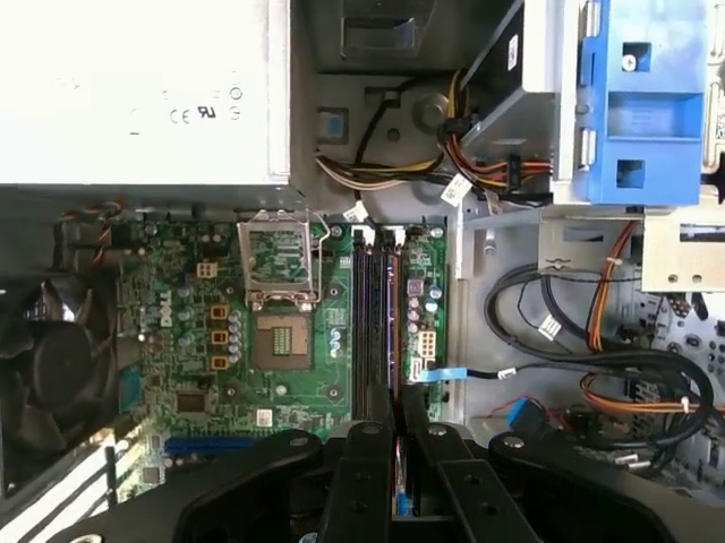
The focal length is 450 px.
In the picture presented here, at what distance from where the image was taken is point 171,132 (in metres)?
0.17

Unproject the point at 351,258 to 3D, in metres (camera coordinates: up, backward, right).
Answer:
(0.013, -0.317, -0.008)

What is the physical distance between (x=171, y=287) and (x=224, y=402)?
0.302 ft

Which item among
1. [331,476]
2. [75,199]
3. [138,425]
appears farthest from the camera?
[138,425]

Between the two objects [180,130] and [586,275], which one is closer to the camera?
[180,130]

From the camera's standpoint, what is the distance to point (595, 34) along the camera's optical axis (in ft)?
0.56

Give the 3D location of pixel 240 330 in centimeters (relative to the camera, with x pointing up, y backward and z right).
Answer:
(-3.9, -32.3, -8.9)

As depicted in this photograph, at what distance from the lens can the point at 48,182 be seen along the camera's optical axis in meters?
0.18

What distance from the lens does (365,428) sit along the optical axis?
124 millimetres

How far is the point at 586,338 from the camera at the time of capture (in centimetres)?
29.7

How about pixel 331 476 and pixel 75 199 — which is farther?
pixel 75 199

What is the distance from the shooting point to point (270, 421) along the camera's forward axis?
0.33 metres

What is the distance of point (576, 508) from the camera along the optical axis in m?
0.09

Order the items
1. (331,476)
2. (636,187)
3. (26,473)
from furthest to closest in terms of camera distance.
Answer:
1. (26,473)
2. (636,187)
3. (331,476)

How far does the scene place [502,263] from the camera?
0.34 metres

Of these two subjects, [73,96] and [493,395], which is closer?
[73,96]

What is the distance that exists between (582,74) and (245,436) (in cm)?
30.7

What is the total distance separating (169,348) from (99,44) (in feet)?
0.69

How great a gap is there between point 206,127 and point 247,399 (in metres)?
0.22

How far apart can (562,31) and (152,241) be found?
279mm

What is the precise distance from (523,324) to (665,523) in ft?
0.91

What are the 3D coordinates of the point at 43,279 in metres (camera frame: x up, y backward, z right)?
(-0.001, -0.209, -0.151)

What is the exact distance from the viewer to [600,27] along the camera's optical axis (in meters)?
0.17
